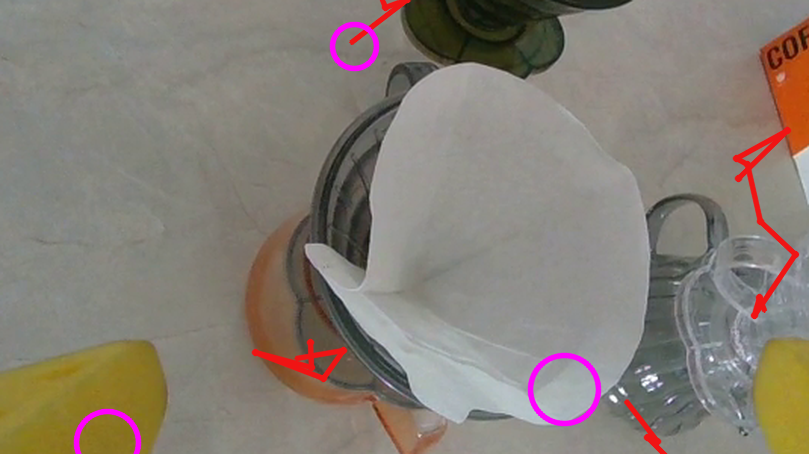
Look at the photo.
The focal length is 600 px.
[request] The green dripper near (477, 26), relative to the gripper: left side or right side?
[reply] Right.
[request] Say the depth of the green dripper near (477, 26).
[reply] Approx. 30.5 cm.
